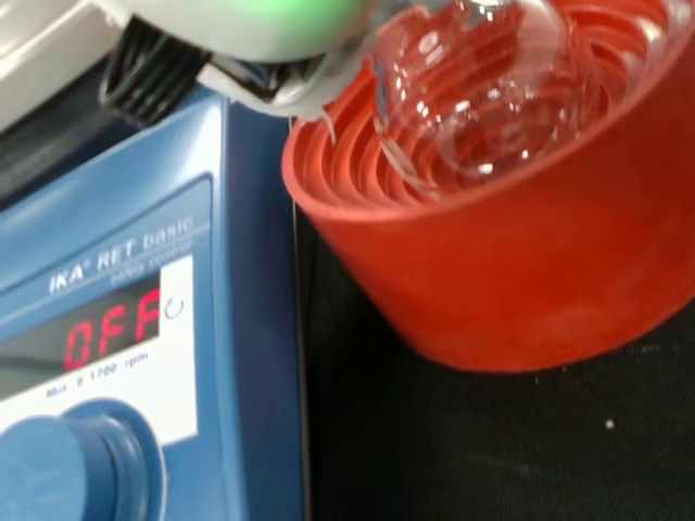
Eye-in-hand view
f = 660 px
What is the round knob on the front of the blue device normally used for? Adjusting a setting
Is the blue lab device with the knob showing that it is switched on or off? Switched off
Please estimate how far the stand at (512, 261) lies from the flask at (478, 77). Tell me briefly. approx 4.6cm
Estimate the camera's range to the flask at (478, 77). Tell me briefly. Looks like 14.4cm.
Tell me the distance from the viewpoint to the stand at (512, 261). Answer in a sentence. The camera is 12.0cm from the stand at (512, 261).
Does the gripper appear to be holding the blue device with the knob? No, the gripper is not holding the blue device.
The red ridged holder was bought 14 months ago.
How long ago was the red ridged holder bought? The red ridged holder was bought 14 months ago.
